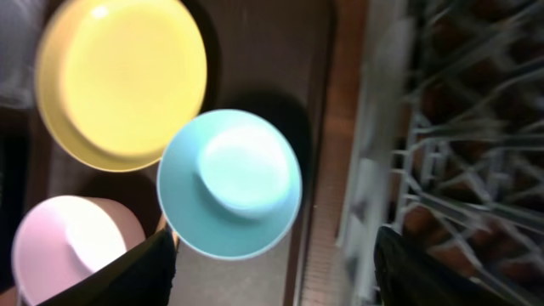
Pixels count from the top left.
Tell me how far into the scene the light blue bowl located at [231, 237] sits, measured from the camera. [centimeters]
Depth: 24 cm.
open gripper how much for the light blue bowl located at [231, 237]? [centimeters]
Somewhere near 12 cm.
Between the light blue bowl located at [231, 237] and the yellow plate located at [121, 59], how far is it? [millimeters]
They're about 211 mm apart.
